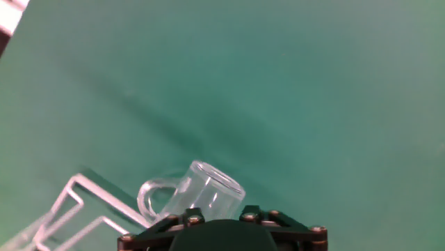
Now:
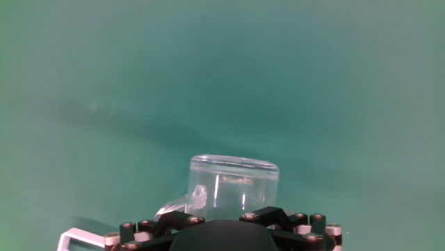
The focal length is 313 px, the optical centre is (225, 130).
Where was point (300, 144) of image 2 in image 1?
[266, 173]
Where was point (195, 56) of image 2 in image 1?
[220, 85]
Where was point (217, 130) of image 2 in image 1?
[214, 142]
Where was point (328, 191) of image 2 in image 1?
[270, 209]
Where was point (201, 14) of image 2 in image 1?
[236, 58]
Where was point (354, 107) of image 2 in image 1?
[310, 163]
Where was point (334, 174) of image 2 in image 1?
[279, 200]
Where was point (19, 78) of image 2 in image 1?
[76, 42]
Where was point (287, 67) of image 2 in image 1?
[279, 120]
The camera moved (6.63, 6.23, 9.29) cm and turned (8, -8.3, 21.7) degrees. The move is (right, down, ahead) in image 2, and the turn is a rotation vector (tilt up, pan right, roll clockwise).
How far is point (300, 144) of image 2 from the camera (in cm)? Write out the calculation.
Same point in image 1: (266, 173)
Lens distortion: small
Corrected for the turn = (266, 173) rotated by (-8, 8.3, -21.7) degrees = (337, 192)
Disparity in y = 192 - 144 = 48 px
Pixels from centre = 192 - 130 = 62 px
Depth = (focal length * move down - pixels from centre * move ahead) / disparity = (313 * 6.23 - 62 * 9.29) / 48 = (1949.99 - 575.98) / 48 = 1374.01 / 48 = 28.6 cm
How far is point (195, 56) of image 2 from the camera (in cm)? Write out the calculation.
Same point in image 1: (220, 85)
Lens distortion: small
Corrected for the turn = (220, 85) rotated by (-8, 8.3, -21.7) degrees = (256, 124)
Disparity in y = 124 - 56 = 68 px
Pixels from centre = 124 - 130 = -6 px
Depth = (focal length * move down - pixels from centre * move ahead) / disparity = (313 * 6.23 - (-6) * 9.29) / 68 = (1949.99 - (-55.74)) / 68 = 2005.73 / 68 = 29.5 cm
